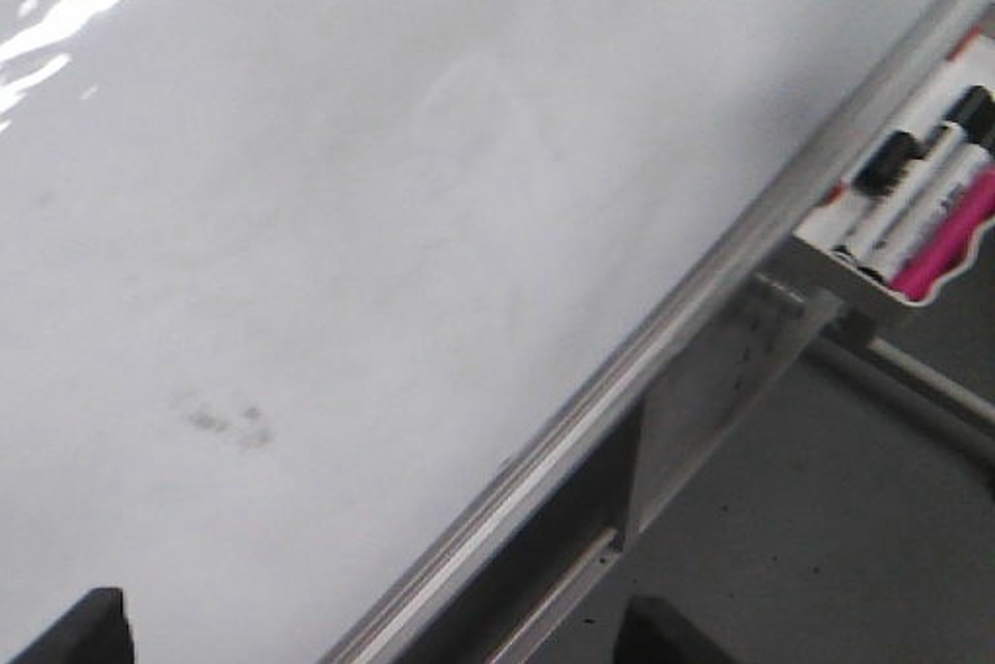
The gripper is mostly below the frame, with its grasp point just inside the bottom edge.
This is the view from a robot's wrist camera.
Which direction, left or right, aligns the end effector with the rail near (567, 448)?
Right.
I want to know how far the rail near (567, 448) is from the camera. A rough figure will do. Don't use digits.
Thirty-two centimetres.
